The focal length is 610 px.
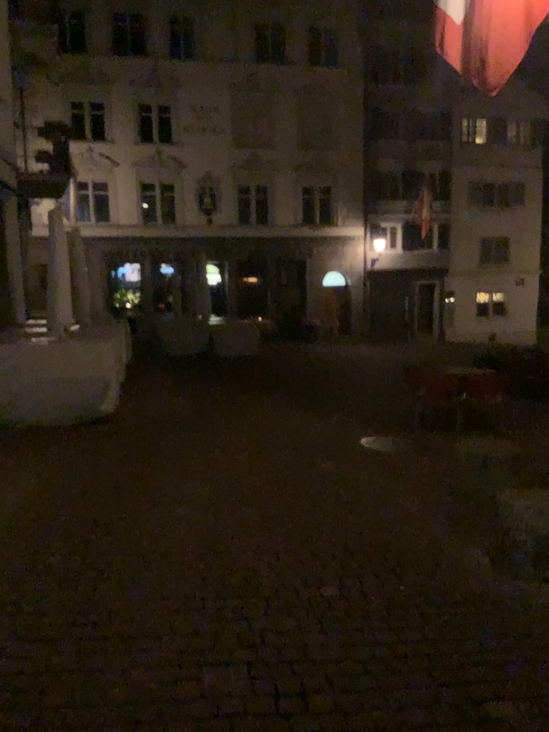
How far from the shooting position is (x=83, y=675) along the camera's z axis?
2395 mm

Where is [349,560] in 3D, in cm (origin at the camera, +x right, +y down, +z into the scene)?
(43, 116, 352)

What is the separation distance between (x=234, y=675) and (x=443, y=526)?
2.13 metres

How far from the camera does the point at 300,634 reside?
271 centimetres

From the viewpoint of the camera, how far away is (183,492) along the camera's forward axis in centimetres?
461

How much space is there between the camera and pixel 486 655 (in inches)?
103

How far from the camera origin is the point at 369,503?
453cm

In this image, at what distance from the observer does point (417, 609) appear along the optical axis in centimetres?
298

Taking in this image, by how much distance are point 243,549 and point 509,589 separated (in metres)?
1.47

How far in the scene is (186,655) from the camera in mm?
2533

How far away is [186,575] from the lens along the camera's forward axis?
10.7ft

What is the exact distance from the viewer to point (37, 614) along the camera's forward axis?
2814mm

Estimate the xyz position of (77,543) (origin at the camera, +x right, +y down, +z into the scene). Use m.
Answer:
(-1.15, 1.09, 3.60)

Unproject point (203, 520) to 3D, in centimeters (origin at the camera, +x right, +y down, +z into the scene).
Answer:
(-46, 107, 405)
